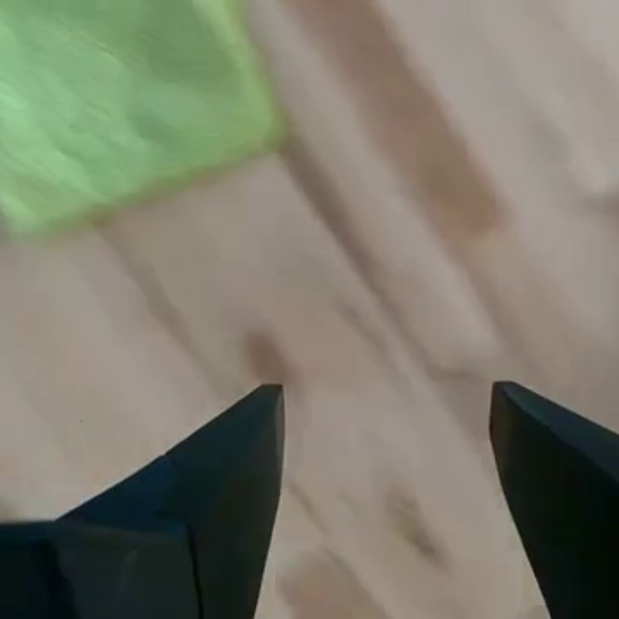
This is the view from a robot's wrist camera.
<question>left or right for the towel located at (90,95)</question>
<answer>left</answer>
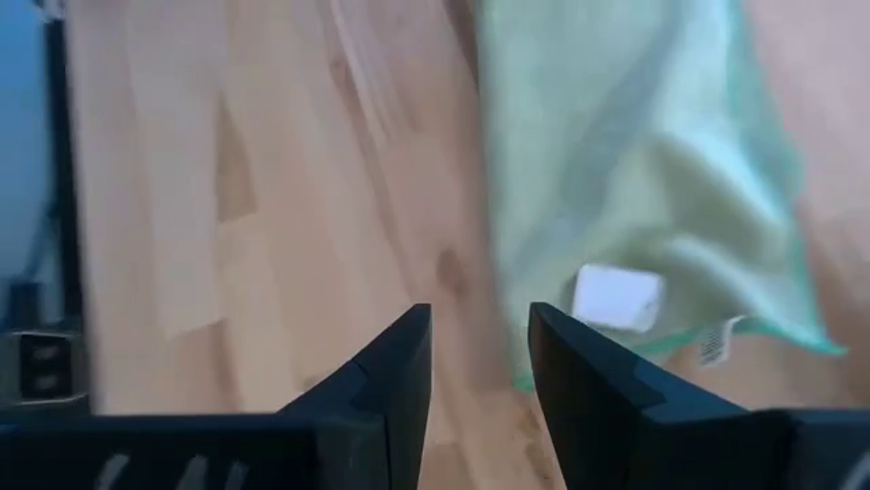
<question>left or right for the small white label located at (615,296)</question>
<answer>right</answer>
